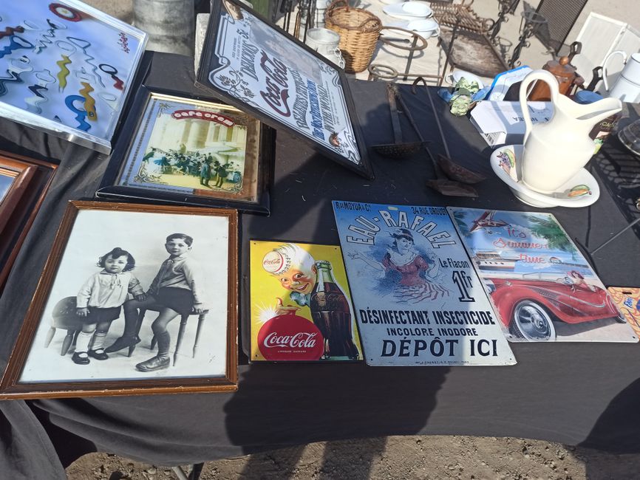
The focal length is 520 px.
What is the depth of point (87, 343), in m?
0.742
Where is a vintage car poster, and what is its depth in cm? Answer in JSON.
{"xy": [538, 278], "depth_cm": 98.2}
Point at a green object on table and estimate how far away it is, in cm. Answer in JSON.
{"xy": [463, 97], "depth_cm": 138.0}
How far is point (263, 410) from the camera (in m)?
0.818
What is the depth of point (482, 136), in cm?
132.8
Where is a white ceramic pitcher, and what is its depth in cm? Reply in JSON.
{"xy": [559, 136], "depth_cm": 103.2}
